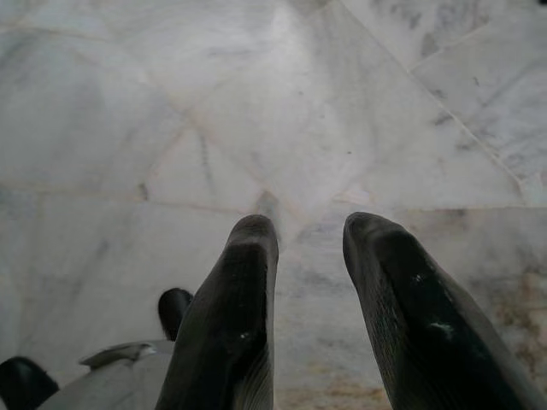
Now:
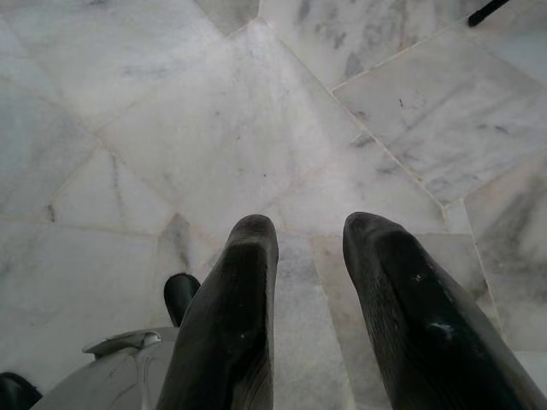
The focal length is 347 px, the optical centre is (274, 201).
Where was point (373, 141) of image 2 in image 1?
[450, 118]
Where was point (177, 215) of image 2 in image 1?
[266, 192]
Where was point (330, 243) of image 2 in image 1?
[415, 219]
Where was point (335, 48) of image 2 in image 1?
[411, 28]
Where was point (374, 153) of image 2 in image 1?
[453, 130]
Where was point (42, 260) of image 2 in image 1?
[138, 237]
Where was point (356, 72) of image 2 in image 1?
[432, 51]
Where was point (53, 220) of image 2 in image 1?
[146, 198]
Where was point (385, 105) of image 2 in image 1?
[460, 83]
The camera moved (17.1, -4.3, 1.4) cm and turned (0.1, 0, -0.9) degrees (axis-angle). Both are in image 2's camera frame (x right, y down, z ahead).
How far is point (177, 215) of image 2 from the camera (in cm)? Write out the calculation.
Match in image 1: (266, 192)
Lens distortion: small
Without the rotation = (266, 192) rotated by (-0.1, 0, 0.9) degrees = (266, 192)
Shift in x = 266 - 177 = 89 px
Pixels from centre = 266 - 274 = -8 px
Depth = (focal length · move right - pixels from centre · move ahead) / shift = (347 · 17.1 - (-8) · 1.4) / 89 = (5933.7 - (-11.2)) / 89 = 5944.9 / 89 = 66.8 cm
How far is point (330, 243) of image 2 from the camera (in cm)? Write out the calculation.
Match in image 1: (415, 219)
Lens distortion: small
Without the rotation = (415, 219) rotated by (-0.1, 0, 0.9) degrees = (415, 222)
Shift in x = 415 - 330 = 85 px
Pixels from centre = 415 - 274 = 141 px
Depth = (focal length · move right - pixels from centre · move ahead) / shift = (347 · 17.1 - 141 · 1.4) / 85 = (5933.7 - 197.4) / 85 = 5736.3 / 85 = 67.5 cm
